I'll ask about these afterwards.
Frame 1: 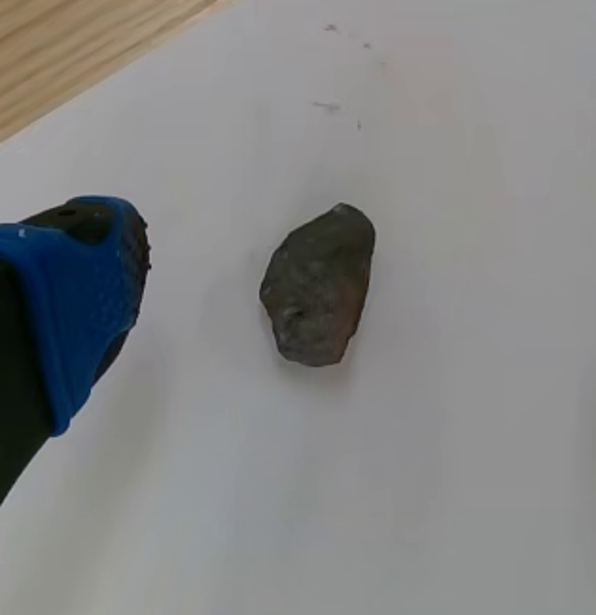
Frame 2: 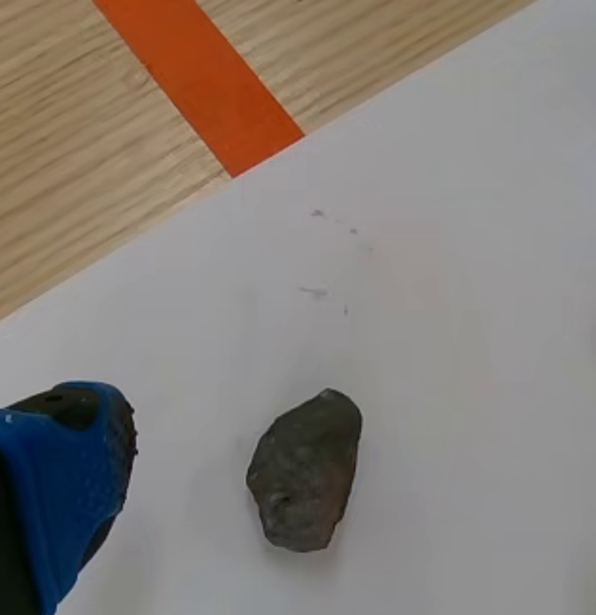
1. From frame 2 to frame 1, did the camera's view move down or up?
Down.
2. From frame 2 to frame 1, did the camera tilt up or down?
Down.
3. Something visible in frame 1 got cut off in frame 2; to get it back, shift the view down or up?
Down.
